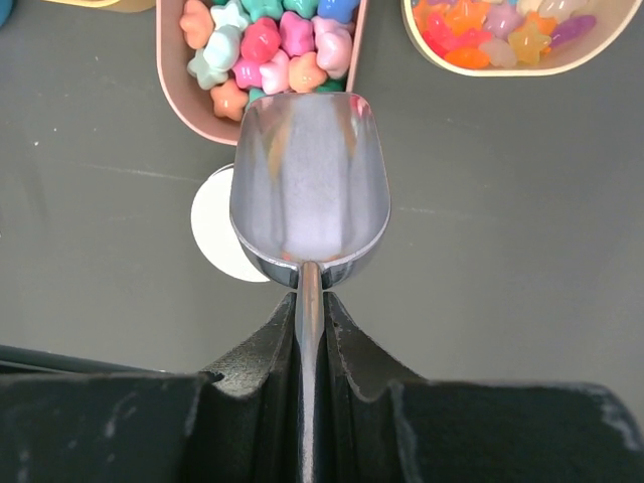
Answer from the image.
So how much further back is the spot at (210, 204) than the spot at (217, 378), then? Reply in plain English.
The distance from the camera to the spot at (210, 204) exceeds that to the spot at (217, 378) by 19.7 centimetres.
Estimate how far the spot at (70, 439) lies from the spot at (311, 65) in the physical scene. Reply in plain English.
A straight line from the spot at (311, 65) to the spot at (70, 439) would be 20.7 centimetres long.
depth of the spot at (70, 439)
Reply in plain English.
Looking through the camera, the spot at (70, 439) is about 3.1 centimetres away.
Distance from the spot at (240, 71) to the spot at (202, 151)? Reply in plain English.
The distance separating the spot at (202, 151) and the spot at (240, 71) is roughly 6.7 centimetres.
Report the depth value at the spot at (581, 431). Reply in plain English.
As far as I can tell, the spot at (581, 431) is 3.3 centimetres from the camera.
